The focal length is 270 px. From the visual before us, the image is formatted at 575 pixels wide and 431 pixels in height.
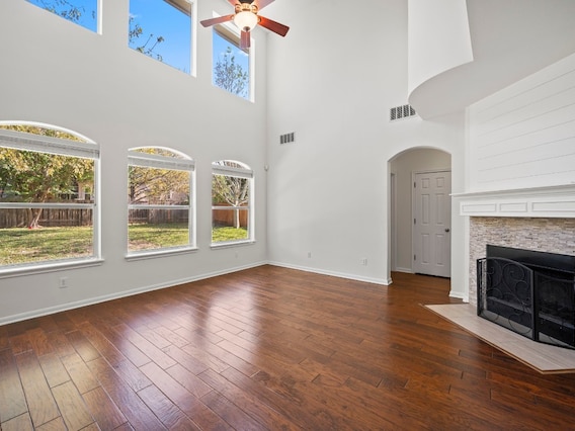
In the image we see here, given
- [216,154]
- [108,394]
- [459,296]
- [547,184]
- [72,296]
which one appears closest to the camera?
[108,394]

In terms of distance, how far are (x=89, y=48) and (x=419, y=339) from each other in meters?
5.46

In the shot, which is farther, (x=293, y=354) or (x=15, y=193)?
(x=15, y=193)

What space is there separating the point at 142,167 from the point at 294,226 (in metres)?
3.21

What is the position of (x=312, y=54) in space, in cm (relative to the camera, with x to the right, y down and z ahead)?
(50, -337, 561)

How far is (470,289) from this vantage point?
12.5 ft

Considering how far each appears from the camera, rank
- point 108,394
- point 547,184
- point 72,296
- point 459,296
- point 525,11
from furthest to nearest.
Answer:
point 459,296 → point 72,296 → point 547,184 → point 525,11 → point 108,394

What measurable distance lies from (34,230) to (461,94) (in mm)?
5652

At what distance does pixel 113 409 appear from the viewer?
5.54 ft

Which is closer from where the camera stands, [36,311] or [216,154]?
[36,311]

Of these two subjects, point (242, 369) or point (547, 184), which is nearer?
point (242, 369)

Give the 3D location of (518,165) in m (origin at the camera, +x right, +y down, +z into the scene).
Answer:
(2.60, -0.56, 3.14)

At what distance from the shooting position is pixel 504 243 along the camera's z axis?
3.36m

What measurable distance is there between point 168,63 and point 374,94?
3661 mm

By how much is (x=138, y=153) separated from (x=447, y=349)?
473 centimetres

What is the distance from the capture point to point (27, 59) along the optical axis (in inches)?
120

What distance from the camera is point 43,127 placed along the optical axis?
3.24 meters

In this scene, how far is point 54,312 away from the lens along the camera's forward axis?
3.22m

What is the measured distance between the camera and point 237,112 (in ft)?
18.7

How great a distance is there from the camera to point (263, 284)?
15.3ft

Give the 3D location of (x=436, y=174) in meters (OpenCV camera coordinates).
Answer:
(2.91, -0.80, 5.39)

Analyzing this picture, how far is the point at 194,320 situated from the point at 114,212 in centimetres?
208

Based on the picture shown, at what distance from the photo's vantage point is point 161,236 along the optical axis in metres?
4.54
